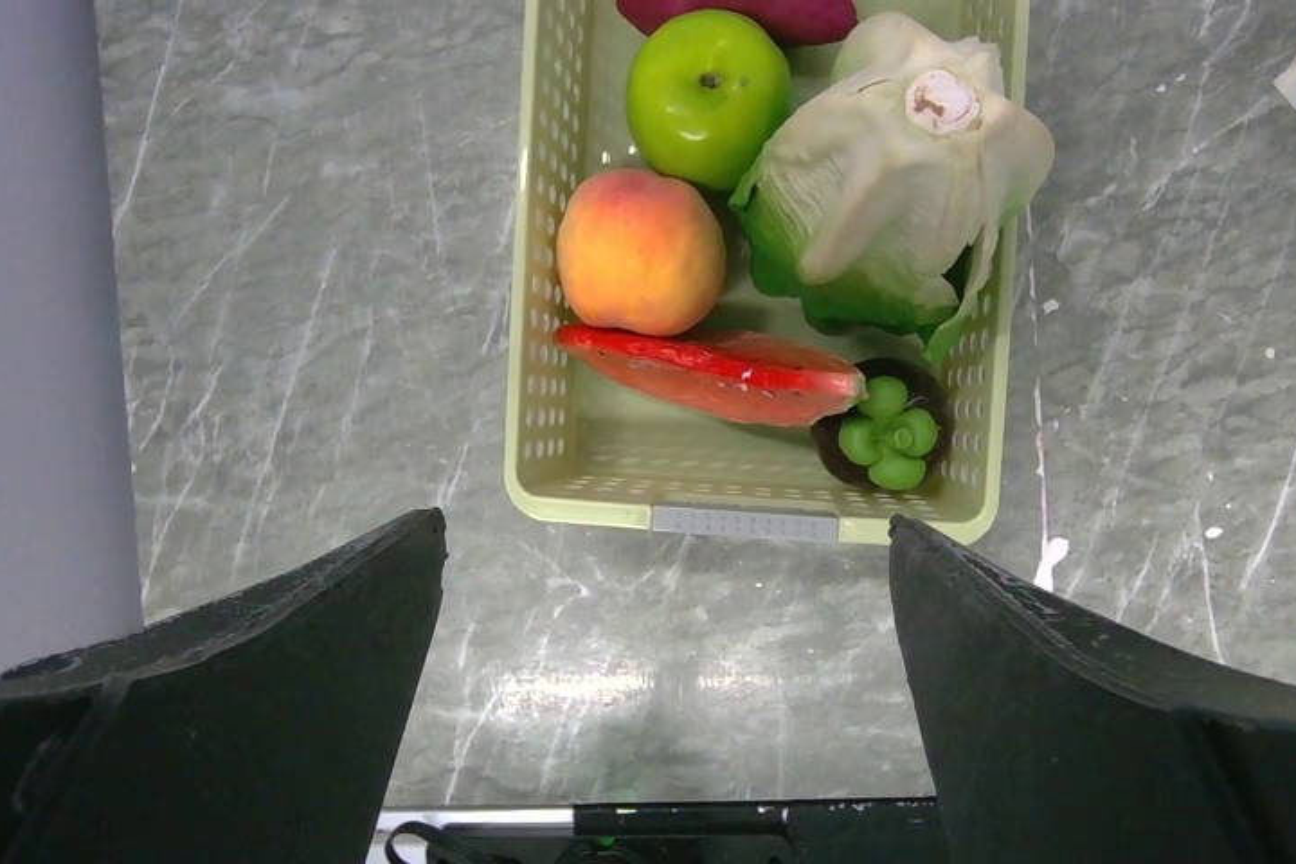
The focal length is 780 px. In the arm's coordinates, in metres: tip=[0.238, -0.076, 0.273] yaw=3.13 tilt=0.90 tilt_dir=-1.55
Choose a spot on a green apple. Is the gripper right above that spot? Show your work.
Green apple: pixel (706, 90)
Going straight down, the gripper lands at: (707, 475)
Offset right in the image ≈ 0.000 m
Offset up in the image ≈ 0.169 m
Image right, in the arm's axes = (cos(yaw), sin(yaw)) = (cos(3.13), sin(3.13)) = (-1.000, 0.012)
Image up, in the arm's axes = (-sin(yaw), cos(yaw)) = (-0.012, -1.000)
Move = offset right × image right + offset up × image up = 0.000 × (-1.000, 0.012) + 0.169 × (-0.012, -1.000) = (-0.002, -0.169) m
Goal = tip + move = (0.238, -0.076) + (-0.002, -0.169) = (0.236, -0.245) m
Distance to move = √((-0.002)² + (-0.169)²) = 0.169 m
Lined up (within 0.02 m)? 0.169 ≥ 0.02, so no
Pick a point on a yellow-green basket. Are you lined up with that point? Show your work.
Yellow-green basket: pixel (621, 459)
Going straight down, the gripper lands at: (707, 475)
Offset right in the image ≈ -0.046 m
Offset up in the image ≈ 0.007 m
Image right, in the arm's axes = (cos(yaw), sin(yaw)) = (cos(3.13), sin(3.13)) = (-1.000, 0.012)
Image up, in the arm's axes = (-sin(yaw), cos(yaw)) = (-0.012, -1.000)
Move = offset right × image right + offset up × image up = -0.046 × (-1.000, 0.012) + 0.007 × (-0.012, -1.000) = (0.046, -0.008) m
Goal = tip + move = (0.238, -0.076) + (0.046, -0.008) = (0.284, -0.084) m
Distance to move = √(0.046² + (-0.008)²) = 0.047 m
Lined up (within 0.02 m)? 0.047 ≥ 0.02, so no
